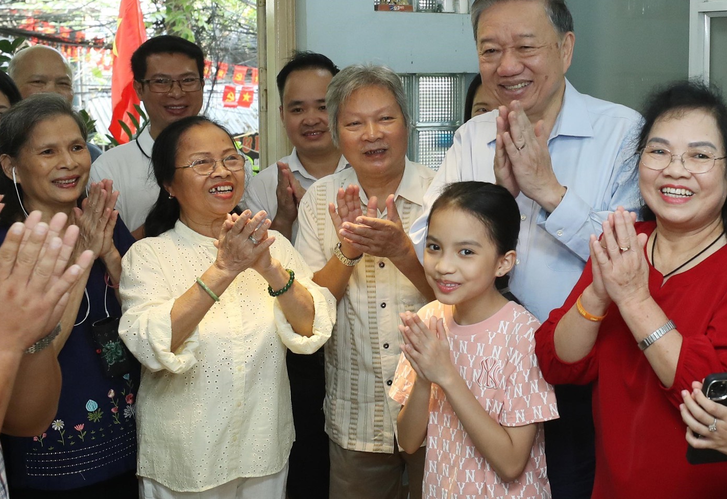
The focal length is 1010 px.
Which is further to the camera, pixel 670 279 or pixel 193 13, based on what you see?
pixel 193 13

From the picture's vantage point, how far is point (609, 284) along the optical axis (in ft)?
5.92

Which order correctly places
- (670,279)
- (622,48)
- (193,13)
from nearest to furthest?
(670,279) < (622,48) < (193,13)

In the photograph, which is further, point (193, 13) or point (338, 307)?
point (193, 13)

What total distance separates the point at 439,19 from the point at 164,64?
166cm

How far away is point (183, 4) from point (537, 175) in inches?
181

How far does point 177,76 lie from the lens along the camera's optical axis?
3419 mm

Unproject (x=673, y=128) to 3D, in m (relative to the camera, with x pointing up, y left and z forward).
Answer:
(0.23, -0.58, 1.87)

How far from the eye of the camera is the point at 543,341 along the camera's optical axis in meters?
2.06

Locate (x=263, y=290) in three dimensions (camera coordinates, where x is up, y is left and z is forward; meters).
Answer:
(-0.10, 0.24, 2.52)

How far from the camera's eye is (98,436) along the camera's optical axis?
7.87 ft

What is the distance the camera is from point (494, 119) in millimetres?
2580

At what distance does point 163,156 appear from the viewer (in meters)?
2.52

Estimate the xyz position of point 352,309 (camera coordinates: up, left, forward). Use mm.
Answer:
(-155, 27, 2655)

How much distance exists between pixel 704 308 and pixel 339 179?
1.25 metres

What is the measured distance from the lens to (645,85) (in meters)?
4.31

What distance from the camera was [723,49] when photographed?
3.84 m

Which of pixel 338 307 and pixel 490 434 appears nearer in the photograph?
pixel 490 434

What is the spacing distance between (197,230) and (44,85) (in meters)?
1.49

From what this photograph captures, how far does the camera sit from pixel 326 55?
422 centimetres

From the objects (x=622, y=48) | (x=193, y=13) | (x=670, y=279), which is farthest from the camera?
(x=193, y=13)

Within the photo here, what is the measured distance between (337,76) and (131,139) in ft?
3.53

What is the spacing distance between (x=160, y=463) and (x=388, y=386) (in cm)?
57
